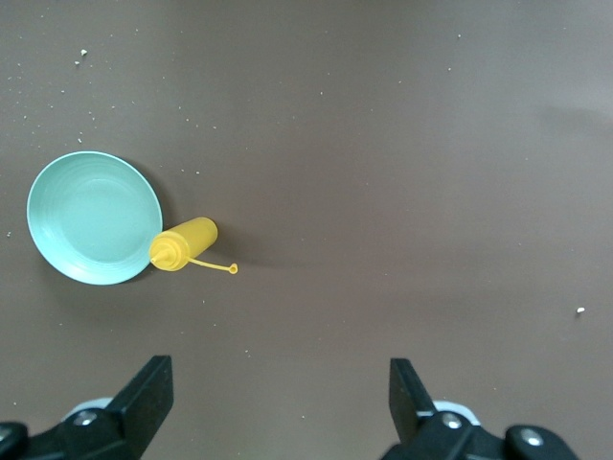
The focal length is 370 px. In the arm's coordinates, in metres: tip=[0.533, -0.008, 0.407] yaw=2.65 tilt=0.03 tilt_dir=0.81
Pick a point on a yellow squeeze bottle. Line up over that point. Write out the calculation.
Yellow squeeze bottle: at (177, 246)
Where the gripper would land: (301, 231)
Offset right in the picture ≈ -0.138 m
Offset up in the picture ≈ 0.006 m, ignoring height (the point only appears below the landing spot because of the viewpoint)
Picture right, in the arm's axes = (cos(yaw), sin(yaw)) = (cos(2.65), sin(2.65)) = (-0.882, 0.472)
Picture up, in the arm's axes = (-sin(yaw), cos(yaw)) = (-0.472, -0.882)
Move = offset right × picture right + offset up × picture up = -0.138 × (-0.882, 0.472) + 0.006 × (-0.472, -0.882) = (0.119, -0.070) m
New position = tip + move = (0.533, -0.008) + (0.119, -0.070) = (0.652, -0.078) m
Length of the move = √(0.119² + (-0.070)²) = 0.138 m
Lined up before the move (within 0.02 m)? 0.138 ≥ 0.02, so no
